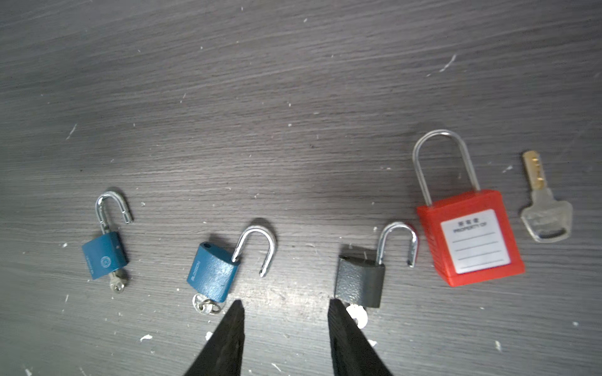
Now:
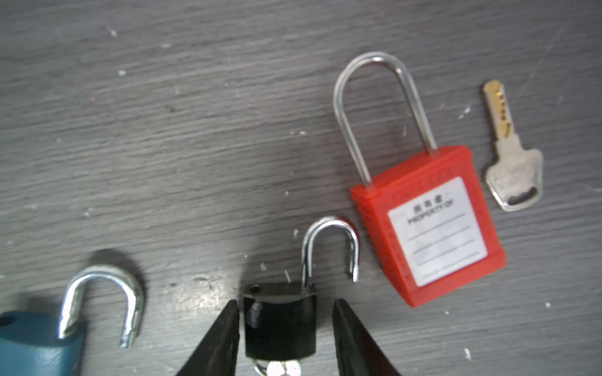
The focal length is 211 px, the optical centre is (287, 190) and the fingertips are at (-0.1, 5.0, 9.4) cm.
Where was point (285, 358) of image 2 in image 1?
[359, 304]
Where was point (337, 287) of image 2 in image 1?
[399, 270]
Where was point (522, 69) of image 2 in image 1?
[557, 145]
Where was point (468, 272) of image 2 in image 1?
[494, 271]
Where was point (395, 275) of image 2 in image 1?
[441, 265]
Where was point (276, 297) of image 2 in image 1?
[359, 264]
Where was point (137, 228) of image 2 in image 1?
[280, 209]
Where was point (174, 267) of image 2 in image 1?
[296, 236]
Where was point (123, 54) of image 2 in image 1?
[293, 115]
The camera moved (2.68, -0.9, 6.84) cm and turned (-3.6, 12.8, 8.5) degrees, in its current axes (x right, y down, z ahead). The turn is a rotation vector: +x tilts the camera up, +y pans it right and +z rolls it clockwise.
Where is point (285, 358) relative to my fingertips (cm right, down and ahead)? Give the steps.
Match in image 1: (359, 304)
Lens distortion: small
Without the rotation = (359, 304) rotated by (3.6, -12.8, -8.5) degrees = (322, 274)
Shift in y = 274 − 358 = -84 px
Pixels from centre = 274 − 190 = 84 px
Depth = (focal length × move down − pixels from centre × move ahead) / shift = (211 × (-0.9) − 84 × 6.84) / (-84) = (-189.9 − 574.56) / (-84) = -764.46 / (-84) = 9.1 cm
Right of the camera ≈ -0.1 cm
Down from the camera ≈ 6.8 cm
Offset = (right, down, depth) − fingertips = (-0.1, 6.8, 9.1) − (-0.1, 5.0, 9.4) = (0.0, 1.8, -0.3) cm
Is that point where the fingertips would close? maybe
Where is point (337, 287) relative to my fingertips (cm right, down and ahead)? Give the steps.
Match in image 1: (399, 270)
Lens distortion: small
Without the rotation = (399, 270) rotated by (3.6, -12.8, -8.5) degrees = (351, 237)
Shift in y = 237 − 287 = -50 px
Pixels from centre = 237 − 190 = 47 px
Depth = (focal length × move down − pixels from centre × move ahead) / shift = (211 × (-0.9) − 47 × 6.84) / (-50) = (-189.9 − 321.48) / (-50) = -511.38 / (-50) = 10.2 cm
Right of the camera ≈ 2.4 cm
Down from the camera ≈ 4.4 cm
Offset = (right, down, depth) − fingertips = (2.4, 4.4, 10.2) − (-0.1, 5.0, 9.4) = (2.5, -0.6, 0.8) cm
Is that point where the fingertips would close? maybe
